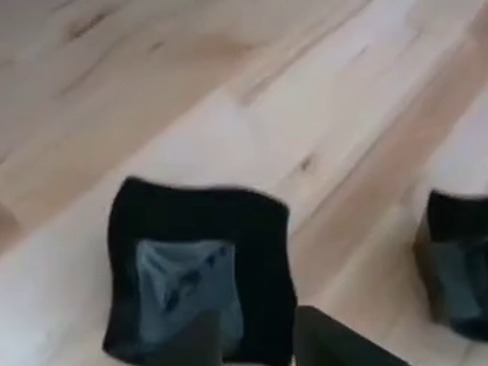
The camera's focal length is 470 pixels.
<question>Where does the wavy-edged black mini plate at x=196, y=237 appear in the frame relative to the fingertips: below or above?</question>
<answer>Above.</answer>
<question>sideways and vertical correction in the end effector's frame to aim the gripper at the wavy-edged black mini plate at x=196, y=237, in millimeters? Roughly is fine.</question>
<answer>Left: 21 mm, down: 21 mm.</answer>
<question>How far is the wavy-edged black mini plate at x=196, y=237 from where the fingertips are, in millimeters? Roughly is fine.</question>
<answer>Approximately 134 mm.</answer>
